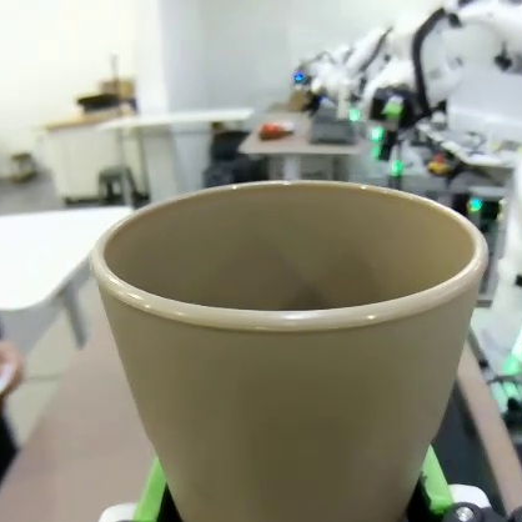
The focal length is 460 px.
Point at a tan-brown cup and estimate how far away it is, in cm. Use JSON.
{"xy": [217, 287], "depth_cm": 12.4}
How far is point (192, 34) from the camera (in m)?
3.795
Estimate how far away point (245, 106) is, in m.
4.577
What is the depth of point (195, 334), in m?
0.062
